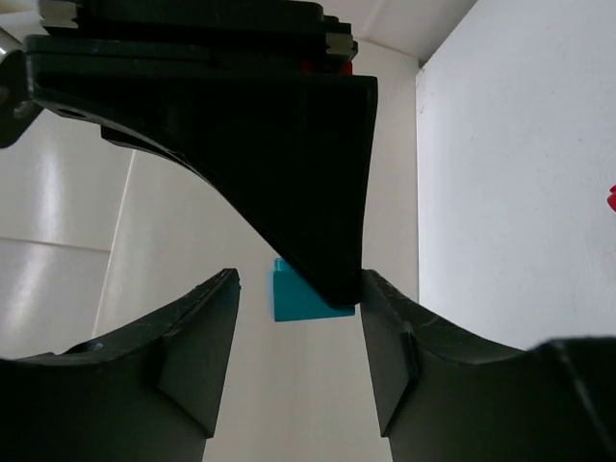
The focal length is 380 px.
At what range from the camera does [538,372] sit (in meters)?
0.039

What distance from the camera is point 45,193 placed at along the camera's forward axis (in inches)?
25.12

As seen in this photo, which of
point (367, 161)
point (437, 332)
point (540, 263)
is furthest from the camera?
point (540, 263)

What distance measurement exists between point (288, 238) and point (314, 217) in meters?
0.012

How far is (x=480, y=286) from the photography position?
55.1 centimetres

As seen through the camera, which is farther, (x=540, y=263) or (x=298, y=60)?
(x=540, y=263)

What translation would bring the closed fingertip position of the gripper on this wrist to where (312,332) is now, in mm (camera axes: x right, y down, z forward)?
(9, 147, 490)

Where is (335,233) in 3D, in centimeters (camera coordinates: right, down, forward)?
(0.9, -0.1, 13.6)

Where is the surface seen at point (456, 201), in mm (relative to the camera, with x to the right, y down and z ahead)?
(249, -59, 641)

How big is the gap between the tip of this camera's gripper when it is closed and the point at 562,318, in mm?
401

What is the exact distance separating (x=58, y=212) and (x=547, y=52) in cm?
78.7

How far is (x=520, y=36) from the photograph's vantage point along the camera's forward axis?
553 mm

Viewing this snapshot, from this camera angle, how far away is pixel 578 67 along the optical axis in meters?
0.451

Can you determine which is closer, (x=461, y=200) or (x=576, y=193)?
(x=576, y=193)

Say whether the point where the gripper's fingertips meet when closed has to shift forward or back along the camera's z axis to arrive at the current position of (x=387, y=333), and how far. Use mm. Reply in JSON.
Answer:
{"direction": "back", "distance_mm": 52}

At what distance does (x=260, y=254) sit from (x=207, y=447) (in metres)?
0.306

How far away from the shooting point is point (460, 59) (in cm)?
69.7

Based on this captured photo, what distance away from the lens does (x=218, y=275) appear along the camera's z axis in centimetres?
13.6

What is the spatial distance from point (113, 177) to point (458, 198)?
1.991 feet

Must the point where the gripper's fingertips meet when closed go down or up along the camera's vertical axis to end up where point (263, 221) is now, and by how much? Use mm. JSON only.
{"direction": "up", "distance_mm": 21}

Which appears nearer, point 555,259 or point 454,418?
point 454,418

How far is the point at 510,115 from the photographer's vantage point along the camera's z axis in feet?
1.801

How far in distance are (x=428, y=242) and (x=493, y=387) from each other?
2.241ft

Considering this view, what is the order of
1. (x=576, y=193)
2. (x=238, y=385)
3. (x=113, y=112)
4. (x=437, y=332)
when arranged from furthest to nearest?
(x=238, y=385)
(x=576, y=193)
(x=113, y=112)
(x=437, y=332)

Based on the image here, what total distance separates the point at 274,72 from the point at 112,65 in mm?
46

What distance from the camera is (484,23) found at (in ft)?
2.110

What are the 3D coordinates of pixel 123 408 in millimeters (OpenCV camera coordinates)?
(-32, 29, 63)
